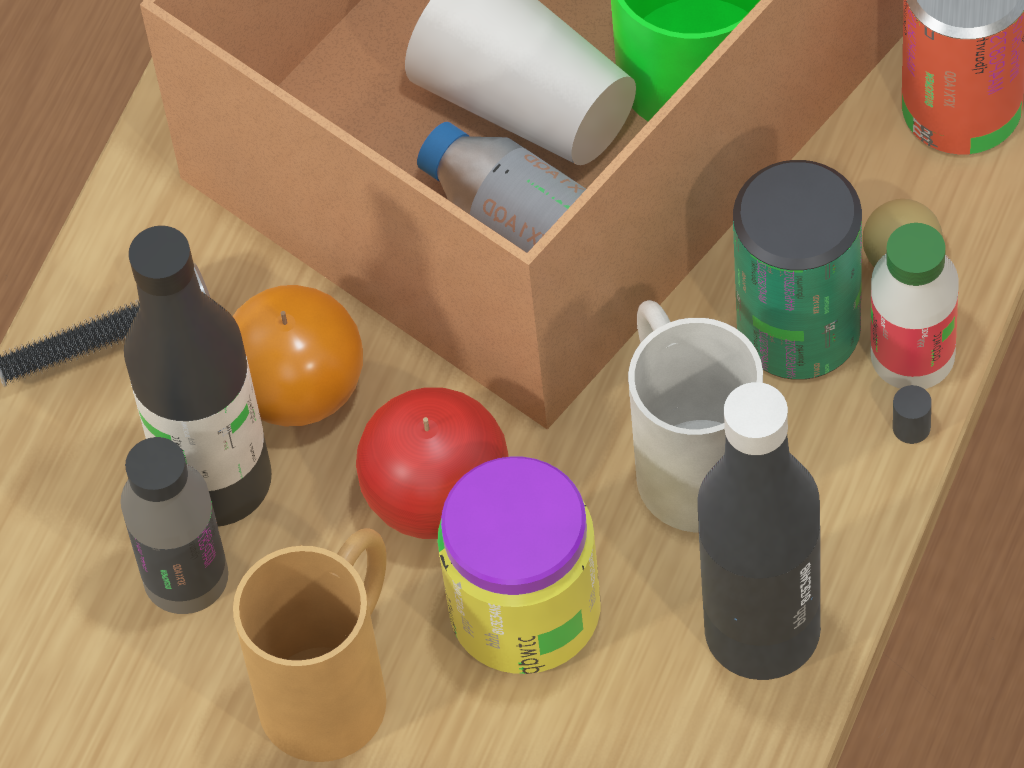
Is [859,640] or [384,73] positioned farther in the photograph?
[384,73]

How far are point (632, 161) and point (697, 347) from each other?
10.7 cm

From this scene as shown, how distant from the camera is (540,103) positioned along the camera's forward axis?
8.018 ft

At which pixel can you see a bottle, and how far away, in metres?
[914, 309], 2.347 metres

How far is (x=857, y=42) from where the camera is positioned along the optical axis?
2.474m

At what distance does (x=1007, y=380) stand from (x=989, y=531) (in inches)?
4.92

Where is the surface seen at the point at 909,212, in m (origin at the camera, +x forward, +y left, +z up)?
(2.421, -0.211, 0.091)

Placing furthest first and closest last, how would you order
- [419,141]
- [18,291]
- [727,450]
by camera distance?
[18,291] > [419,141] > [727,450]

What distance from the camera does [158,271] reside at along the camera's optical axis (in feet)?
7.253

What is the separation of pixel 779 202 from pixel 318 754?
1.204ft

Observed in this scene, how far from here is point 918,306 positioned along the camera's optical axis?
2.346 meters

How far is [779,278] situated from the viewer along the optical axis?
91.77 inches

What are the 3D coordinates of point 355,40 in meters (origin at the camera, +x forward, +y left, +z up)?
(2.544, 0.087, 0.191)

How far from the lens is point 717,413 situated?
7.881 ft

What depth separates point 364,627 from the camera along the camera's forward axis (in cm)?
224.9

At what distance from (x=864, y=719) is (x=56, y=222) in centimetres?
73.2

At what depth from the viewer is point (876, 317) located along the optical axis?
7.790ft

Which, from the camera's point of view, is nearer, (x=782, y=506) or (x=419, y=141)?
(x=782, y=506)
